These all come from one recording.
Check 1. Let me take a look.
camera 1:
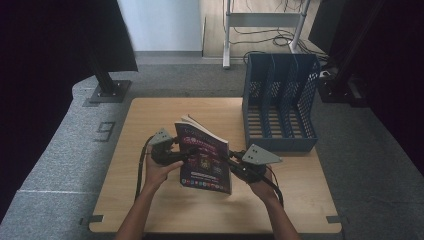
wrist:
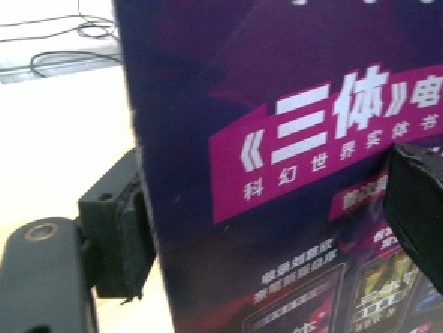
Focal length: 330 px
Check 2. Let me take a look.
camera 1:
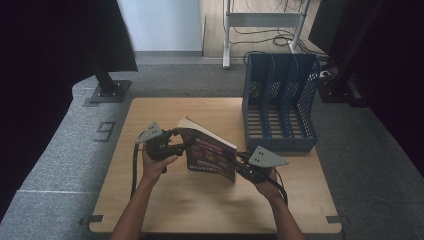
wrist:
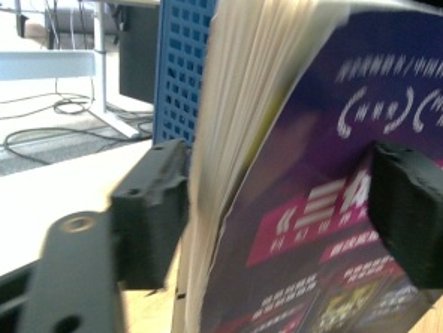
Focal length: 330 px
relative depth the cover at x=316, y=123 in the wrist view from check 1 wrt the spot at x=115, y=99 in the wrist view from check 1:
-30.6 cm
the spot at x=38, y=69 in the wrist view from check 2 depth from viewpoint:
167.7 cm
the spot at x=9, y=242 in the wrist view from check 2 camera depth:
32.6 cm
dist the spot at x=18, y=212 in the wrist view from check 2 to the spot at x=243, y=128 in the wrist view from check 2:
35.1 cm
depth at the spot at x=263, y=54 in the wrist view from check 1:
7.4 cm
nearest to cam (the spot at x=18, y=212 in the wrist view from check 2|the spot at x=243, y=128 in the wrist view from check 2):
the spot at x=243, y=128 in the wrist view from check 2
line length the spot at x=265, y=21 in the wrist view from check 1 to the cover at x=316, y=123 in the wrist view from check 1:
3.2 cm
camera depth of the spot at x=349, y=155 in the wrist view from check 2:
9.6 cm
